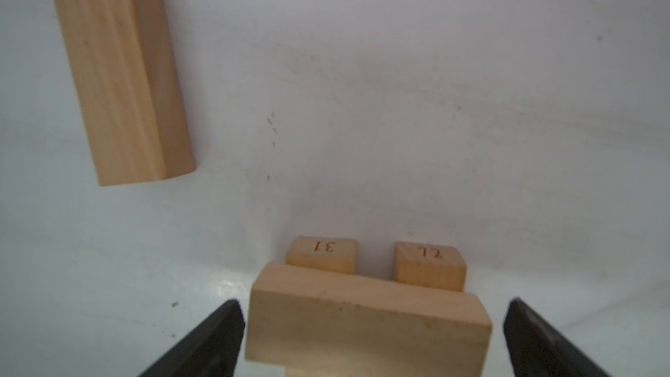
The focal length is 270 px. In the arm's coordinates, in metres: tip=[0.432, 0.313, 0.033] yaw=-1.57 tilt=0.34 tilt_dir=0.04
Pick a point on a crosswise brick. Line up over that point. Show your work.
Crosswise brick: pixel (367, 338)
Where the gripper would land: (369, 315)
Offset right in the image ≈ 0.000 m
Offset up in the image ≈ 0.000 m
Image right, in the arm's axes = (cos(yaw), sin(yaw)) = (cos(-1.57), sin(-1.57)) = (0.001, -1.000)
Image up, in the arm's axes = (-sin(yaw), cos(yaw)) = (1.000, 0.001)
Move = offset right × image right + offset up × image up = 0.000 × (0.001, -1.000) + 0.000 × (1.000, 0.001) = (0.000, 0.000) m
Goal = tip + move = (0.432, 0.313) + (0.000, 0.000) = (0.432, 0.313) m
Distance to move = √(0.000² + 0.000²) = 0.000 m
Lined up already (within 0.02 m)? 0.000 < 0.02, so yes
